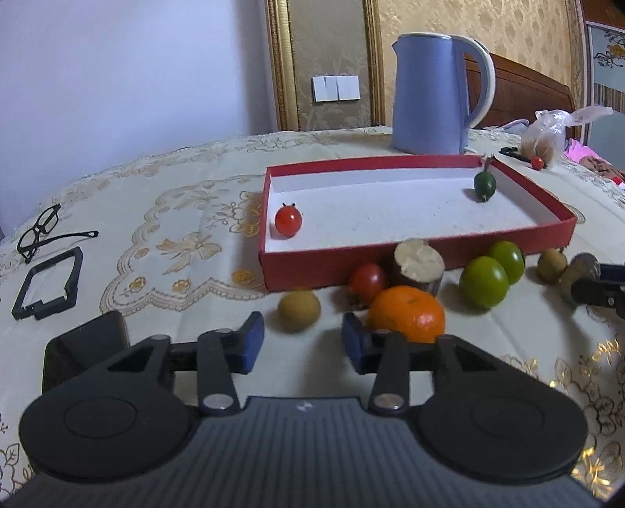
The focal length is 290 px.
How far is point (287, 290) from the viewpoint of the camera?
0.206m

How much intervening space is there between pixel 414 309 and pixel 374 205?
185 mm

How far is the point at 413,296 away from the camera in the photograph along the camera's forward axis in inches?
5.76

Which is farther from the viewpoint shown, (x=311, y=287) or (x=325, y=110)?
(x=325, y=110)

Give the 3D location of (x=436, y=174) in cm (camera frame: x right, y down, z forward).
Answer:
(17.9, -9.9, 35.7)

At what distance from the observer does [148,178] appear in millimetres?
485

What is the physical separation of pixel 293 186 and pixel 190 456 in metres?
0.331

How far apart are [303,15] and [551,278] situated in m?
0.983

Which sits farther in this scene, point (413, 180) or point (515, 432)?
point (413, 180)

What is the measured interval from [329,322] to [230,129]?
918mm

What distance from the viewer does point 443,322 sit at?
140mm

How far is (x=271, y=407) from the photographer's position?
5.9 cm

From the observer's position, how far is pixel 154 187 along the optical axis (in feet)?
1.433

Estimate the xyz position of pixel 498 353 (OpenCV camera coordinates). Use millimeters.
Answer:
(118, 64, 140)

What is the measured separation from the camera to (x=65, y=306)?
197 millimetres

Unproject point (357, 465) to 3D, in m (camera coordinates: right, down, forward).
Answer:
(0.010, 0.040, 0.042)

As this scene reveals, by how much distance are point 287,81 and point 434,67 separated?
556 millimetres

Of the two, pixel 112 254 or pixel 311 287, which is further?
pixel 112 254

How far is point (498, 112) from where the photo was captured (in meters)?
1.107

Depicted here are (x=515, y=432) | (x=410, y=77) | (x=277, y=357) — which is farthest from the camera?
(x=410, y=77)

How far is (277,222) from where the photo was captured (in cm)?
25.9

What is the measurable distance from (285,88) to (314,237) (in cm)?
75.5

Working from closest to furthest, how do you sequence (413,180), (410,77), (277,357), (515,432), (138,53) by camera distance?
(515,432) < (277,357) < (413,180) < (410,77) < (138,53)
